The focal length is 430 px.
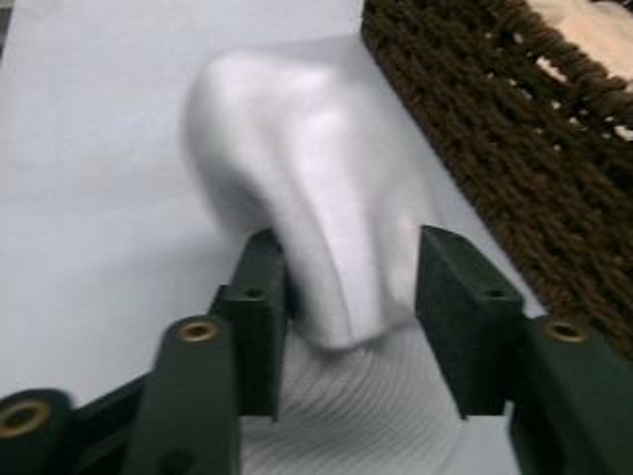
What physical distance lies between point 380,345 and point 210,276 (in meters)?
0.07

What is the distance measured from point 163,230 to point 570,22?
0.761 ft

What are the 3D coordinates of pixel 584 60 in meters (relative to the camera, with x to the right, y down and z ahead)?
(0.081, -0.054, 0.131)

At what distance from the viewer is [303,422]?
4.49 inches

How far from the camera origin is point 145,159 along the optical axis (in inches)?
7.44

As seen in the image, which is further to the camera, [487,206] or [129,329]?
[487,206]

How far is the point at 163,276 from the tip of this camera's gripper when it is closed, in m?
0.08

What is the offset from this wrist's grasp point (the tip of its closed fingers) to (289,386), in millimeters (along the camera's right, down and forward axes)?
(-15, 33, 3)

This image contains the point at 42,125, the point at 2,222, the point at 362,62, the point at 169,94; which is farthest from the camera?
the point at 362,62

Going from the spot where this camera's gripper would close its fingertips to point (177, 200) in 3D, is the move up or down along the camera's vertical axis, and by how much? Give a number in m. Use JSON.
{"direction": "up", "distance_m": 0.023}

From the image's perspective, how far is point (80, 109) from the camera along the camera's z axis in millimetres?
203

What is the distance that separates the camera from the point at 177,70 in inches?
8.95

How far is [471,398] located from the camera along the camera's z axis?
0.08 meters

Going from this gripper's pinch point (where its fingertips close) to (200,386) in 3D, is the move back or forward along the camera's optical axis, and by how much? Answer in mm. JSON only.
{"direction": "back", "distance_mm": 58}

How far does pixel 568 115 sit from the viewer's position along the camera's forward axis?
0.14 metres

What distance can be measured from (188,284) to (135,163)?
0.220 feet

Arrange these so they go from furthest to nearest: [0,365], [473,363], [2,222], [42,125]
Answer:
[42,125]
[2,222]
[0,365]
[473,363]

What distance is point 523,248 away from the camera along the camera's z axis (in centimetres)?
16.9

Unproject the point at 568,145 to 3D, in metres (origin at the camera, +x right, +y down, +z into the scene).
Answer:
(0.082, -0.030, 0.140)

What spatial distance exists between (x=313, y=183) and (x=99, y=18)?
21.8 cm

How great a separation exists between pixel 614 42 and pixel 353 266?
22.2 cm

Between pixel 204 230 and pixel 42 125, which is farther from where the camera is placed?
pixel 42 125

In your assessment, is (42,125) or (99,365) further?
(42,125)

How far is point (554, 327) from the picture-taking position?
0.07 metres

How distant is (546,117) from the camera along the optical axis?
0.14m

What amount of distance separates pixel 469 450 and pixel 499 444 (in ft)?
0.05

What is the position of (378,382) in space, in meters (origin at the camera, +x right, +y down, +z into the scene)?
(0.018, 0.042, 0.125)
